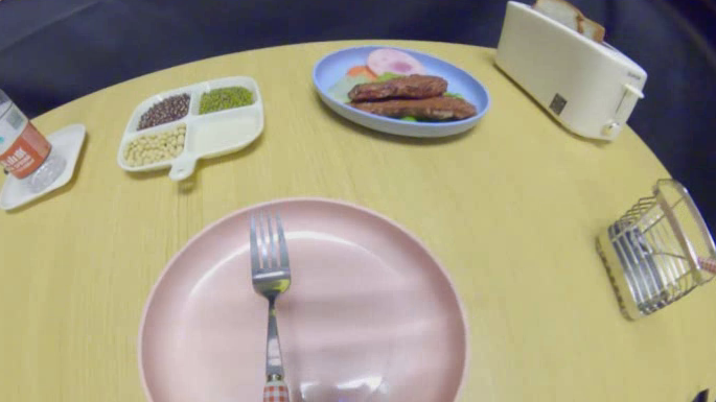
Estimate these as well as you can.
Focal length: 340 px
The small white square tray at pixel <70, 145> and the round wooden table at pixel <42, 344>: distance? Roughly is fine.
0.29 metres.
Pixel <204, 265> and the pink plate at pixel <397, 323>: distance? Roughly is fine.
0.14 metres.
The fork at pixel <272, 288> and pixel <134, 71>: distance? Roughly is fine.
0.61 metres.
